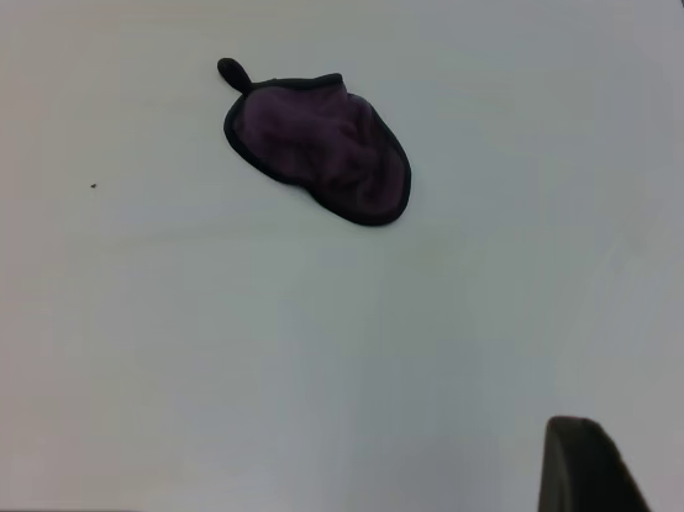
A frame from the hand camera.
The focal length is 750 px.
How far from the camera would you say the spot at (x=424, y=465) is?
[A] 0.845 metres [B] 0.272 metres [C] 0.480 metres
C
depth from camera for the spot at (x=538, y=12)
[A] 0.720 metres [B] 0.418 metres
A
what depth is the spot at (x=110, y=48) at
[A] 1.034 metres [B] 0.663 metres
B
depth of the spot at (x=417, y=3)
[A] 0.718 metres [B] 1.204 metres
A
Compute the depth of the spot at (x=310, y=177) in camera coordinates.
[A] 0.331 metres [B] 0.585 metres
B
Camera distance of the spot at (x=648, y=462)?
[A] 0.256 metres [B] 0.489 metres
B
So how far is the spot at (x=310, y=177) from the spot at (x=110, y=48)?
[A] 0.440 metres [B] 0.060 metres [C] 0.117 metres [D] 0.226 metres
D
How far away from the viewer does the spot at (x=677, y=420) sit?
[A] 0.734 metres [B] 0.348 metres [C] 0.506 metres
C
